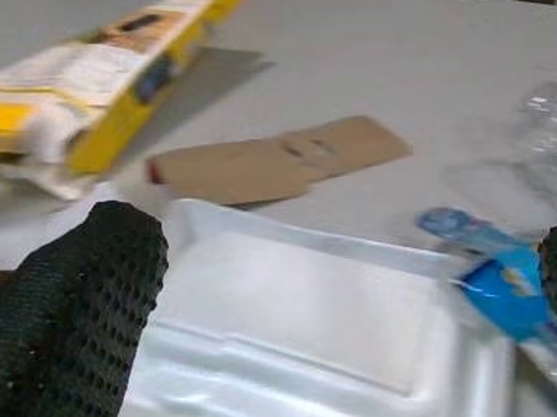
Prompt: the camera and point (55, 361) more than 0.16 meters apart? Answer yes or no.
Response: No.

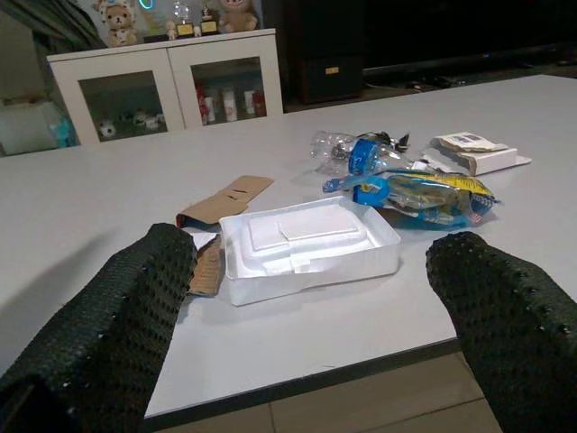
Prompt: the camera and point (348, 197) more than 0.6 meters apart? Answer yes or no.
Response: No.

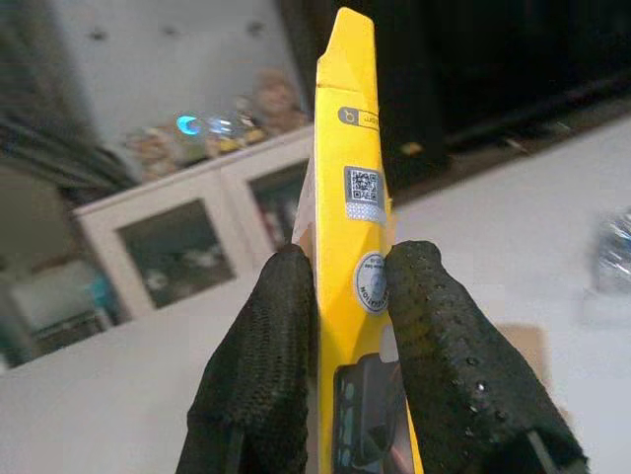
Prompt: the camera and point (341, 47) more than 0.07 meters apart? Answer yes or no.
Response: Yes.

